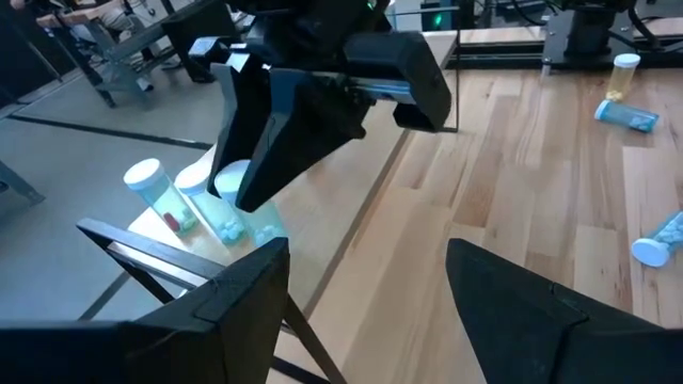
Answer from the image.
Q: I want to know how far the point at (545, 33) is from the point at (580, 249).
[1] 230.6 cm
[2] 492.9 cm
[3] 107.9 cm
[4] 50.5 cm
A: [4]
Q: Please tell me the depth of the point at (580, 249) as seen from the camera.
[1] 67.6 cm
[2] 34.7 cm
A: [2]
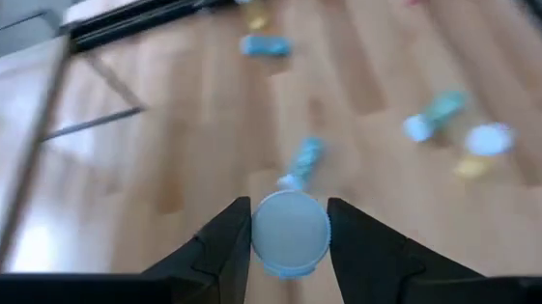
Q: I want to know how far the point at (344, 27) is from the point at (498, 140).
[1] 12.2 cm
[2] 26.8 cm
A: [2]
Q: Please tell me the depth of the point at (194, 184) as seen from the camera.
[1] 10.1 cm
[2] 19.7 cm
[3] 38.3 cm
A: [3]
